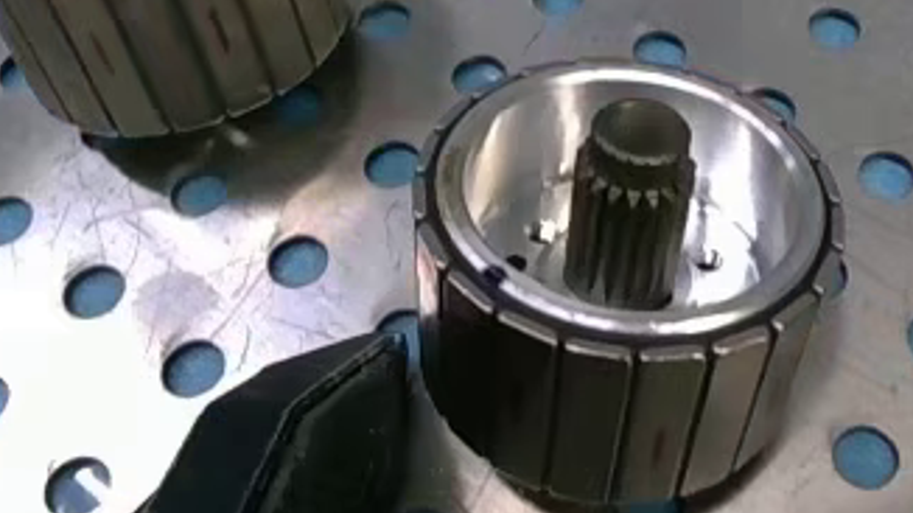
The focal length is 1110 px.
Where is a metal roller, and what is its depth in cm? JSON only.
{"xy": [625, 228], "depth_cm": 8.7}
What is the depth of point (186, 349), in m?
0.11
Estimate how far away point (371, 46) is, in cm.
13.1
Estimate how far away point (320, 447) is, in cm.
7.9
